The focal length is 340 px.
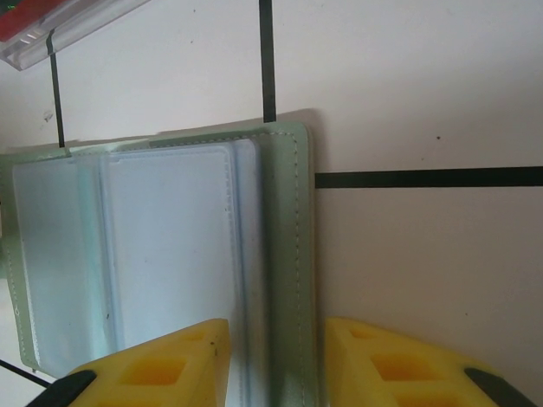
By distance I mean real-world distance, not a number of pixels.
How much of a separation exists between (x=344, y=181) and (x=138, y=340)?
91mm

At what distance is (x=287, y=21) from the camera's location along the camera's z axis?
8.7 cm

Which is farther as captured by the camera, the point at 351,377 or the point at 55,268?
the point at 55,268

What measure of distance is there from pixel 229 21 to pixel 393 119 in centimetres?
5.4

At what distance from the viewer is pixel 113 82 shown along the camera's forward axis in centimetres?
12.1

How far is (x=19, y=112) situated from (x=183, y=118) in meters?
0.099

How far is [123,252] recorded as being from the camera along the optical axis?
0.118 meters

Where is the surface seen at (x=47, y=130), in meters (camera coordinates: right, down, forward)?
(-0.095, -0.031, 0.144)

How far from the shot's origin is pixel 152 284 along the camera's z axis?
113 millimetres

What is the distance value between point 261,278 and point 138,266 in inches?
1.91

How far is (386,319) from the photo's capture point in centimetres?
8.3

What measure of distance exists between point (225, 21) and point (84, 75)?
0.066 m

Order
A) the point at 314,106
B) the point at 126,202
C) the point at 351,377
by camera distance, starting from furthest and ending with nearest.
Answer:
the point at 126,202 > the point at 314,106 > the point at 351,377

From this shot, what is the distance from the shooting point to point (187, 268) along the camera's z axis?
105mm

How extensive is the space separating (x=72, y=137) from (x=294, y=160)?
0.329 feet

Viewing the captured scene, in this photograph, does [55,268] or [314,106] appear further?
[55,268]

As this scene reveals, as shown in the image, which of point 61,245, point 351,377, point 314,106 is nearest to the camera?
point 351,377

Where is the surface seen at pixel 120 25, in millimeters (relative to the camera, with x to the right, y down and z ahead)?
(-51, -61, 116)

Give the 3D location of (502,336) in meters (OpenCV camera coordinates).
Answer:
(0.049, 0.028, 0.071)

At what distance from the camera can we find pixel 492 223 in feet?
0.230

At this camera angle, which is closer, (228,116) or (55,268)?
(228,116)

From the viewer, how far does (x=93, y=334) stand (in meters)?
0.131

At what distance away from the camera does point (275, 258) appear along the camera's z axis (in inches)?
3.61
